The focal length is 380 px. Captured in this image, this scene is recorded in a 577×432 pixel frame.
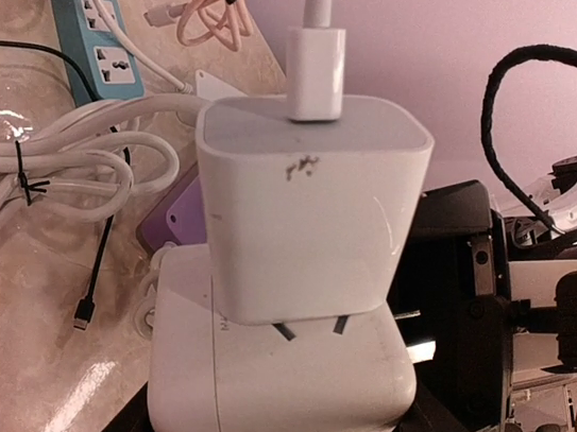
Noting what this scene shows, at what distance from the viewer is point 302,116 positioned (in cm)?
6.3

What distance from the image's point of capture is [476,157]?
25.12 inches

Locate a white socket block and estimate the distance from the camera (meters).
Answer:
(273,376), 0.068 meters

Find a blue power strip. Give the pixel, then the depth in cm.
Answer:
(103, 41), 24.5 cm

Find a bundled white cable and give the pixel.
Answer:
[29, 163]

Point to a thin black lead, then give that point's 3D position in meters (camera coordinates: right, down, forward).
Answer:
(87, 312), at (-0.129, 0.063, 0.213)

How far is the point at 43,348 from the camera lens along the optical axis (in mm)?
187

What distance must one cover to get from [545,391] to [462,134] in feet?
11.85

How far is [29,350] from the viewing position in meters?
0.18

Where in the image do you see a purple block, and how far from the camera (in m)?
[172, 222], 0.263 m

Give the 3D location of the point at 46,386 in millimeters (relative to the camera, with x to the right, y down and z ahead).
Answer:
(-147, 106, 180)

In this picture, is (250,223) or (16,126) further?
(16,126)

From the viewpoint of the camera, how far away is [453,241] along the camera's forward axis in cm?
14.8

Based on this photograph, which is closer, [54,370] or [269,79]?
[54,370]

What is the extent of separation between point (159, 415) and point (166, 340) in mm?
16

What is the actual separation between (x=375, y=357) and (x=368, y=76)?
630mm

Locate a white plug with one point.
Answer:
[316,206]

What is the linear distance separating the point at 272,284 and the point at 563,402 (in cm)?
409.7

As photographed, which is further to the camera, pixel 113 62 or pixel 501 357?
pixel 113 62

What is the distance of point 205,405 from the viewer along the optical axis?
0.209 feet

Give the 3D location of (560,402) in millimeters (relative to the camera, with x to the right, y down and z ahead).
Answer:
(2623, 1802, 2636)

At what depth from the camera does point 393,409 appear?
6.8 centimetres

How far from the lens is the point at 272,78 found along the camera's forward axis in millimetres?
556
